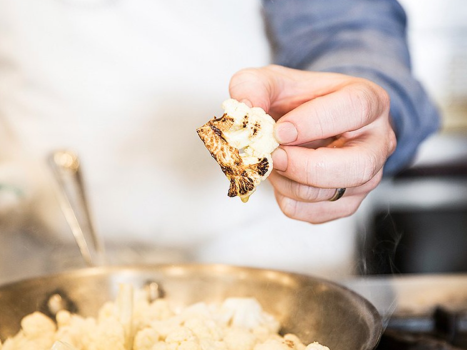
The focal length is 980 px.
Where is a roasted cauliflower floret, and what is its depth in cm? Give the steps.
Position in the image: (242, 145)
Endpoints: (231, 98), (247, 199)
Apparent span = √((247 − 231)² + (199 − 98)²) = 102 px
Actual span ≈ 5.2 cm
Depth = focal length × actual span ÷ apparent span = 980 × 5.2 ÷ 102 = 50.0 cm
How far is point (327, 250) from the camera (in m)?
0.734
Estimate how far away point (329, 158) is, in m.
0.510
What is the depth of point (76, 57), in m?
0.736
